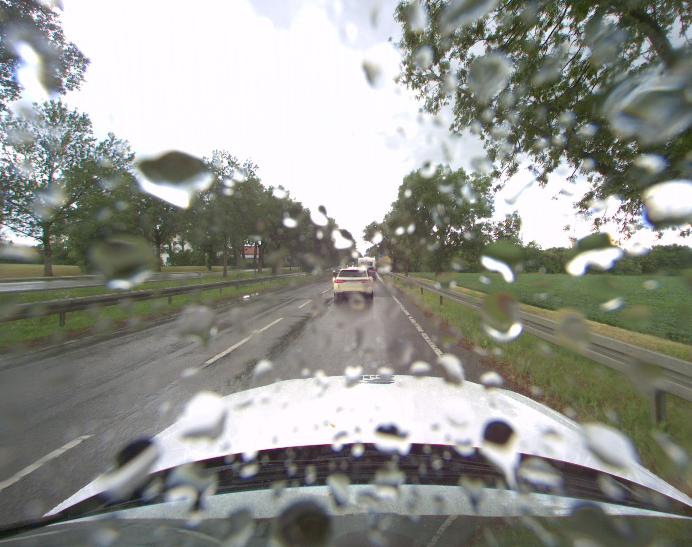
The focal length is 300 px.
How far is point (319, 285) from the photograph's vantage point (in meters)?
22.7

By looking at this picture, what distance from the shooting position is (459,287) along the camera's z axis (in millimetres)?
34031

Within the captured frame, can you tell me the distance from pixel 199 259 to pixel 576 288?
78.0 m

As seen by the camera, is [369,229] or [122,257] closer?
[122,257]

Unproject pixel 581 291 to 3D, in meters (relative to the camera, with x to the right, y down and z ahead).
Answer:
(22.47, 1.75, 26.77)

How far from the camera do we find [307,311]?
10.1 metres

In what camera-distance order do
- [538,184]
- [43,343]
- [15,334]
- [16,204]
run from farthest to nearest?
[16,204], [538,184], [15,334], [43,343]

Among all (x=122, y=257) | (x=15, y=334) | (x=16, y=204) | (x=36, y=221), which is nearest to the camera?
(x=15, y=334)

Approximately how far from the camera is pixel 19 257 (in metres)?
67.8

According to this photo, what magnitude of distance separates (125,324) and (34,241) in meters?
23.8

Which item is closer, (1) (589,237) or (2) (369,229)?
(1) (589,237)

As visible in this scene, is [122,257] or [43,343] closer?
[43,343]

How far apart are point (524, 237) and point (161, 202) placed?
37.2 m

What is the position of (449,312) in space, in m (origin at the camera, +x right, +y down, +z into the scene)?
(2.90, 1.07, 8.07)

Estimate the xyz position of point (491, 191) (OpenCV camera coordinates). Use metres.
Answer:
(4.81, -2.66, 9.32)

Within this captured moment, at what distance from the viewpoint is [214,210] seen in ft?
96.3

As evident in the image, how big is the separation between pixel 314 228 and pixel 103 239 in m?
29.6

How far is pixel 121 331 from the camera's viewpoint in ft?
25.2

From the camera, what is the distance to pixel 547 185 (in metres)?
8.37

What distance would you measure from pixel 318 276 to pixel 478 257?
22.5 meters

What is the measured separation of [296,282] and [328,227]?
25352 millimetres

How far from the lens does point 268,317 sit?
28.4ft

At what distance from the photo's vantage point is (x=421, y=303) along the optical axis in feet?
35.3
